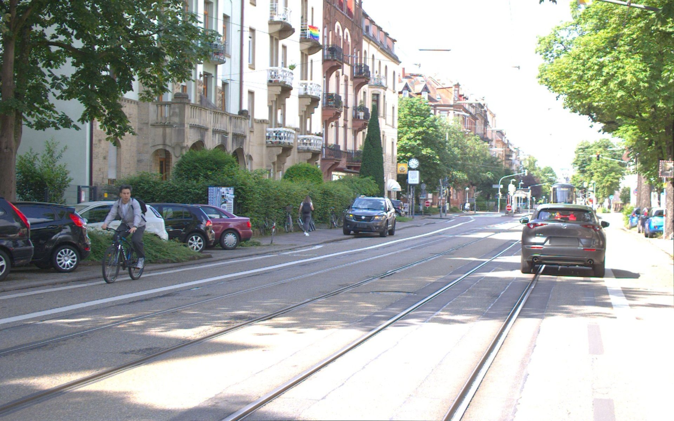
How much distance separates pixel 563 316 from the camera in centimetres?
1629

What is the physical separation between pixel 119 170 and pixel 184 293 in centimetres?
2900

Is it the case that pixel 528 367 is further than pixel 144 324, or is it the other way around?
pixel 144 324

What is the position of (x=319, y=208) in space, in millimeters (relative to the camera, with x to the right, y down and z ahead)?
(-603, 85, 48201)

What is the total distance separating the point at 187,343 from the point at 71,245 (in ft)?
41.9

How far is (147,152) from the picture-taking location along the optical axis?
49902mm

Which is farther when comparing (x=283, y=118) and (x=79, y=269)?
(x=283, y=118)

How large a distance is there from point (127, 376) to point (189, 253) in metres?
19.3

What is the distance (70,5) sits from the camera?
28153 mm

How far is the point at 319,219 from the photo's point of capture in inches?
1897

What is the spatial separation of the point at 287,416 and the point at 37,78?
20239 millimetres

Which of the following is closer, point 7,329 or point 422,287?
point 7,329

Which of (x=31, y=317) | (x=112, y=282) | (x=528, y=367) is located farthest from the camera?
(x=112, y=282)

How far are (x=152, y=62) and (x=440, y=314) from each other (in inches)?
606

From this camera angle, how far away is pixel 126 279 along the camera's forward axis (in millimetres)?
22697

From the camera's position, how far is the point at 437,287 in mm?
21024

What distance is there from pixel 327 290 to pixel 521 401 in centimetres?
1109

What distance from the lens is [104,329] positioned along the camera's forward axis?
13440mm

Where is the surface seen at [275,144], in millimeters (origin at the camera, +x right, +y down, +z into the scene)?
(-3419, -3549, 68844)

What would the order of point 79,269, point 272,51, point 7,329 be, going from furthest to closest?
point 272,51 → point 79,269 → point 7,329

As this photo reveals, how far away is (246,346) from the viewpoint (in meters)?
12.1

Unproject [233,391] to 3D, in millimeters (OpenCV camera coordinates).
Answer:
(-778, 1418, 9248)

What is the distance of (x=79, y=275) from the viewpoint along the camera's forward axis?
915 inches
